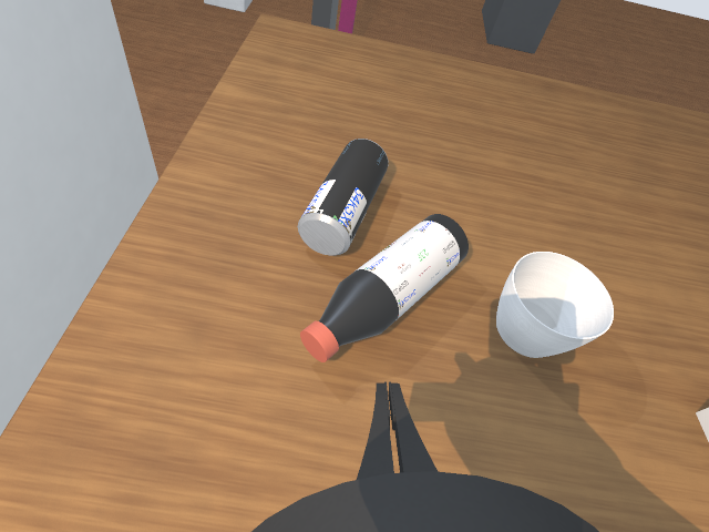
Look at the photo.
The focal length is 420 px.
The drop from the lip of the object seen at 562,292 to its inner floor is 5.9 cm.
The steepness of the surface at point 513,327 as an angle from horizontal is 78°.
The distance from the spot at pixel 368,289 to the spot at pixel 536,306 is 18.8 cm.
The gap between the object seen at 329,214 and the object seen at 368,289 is 2.7 cm.
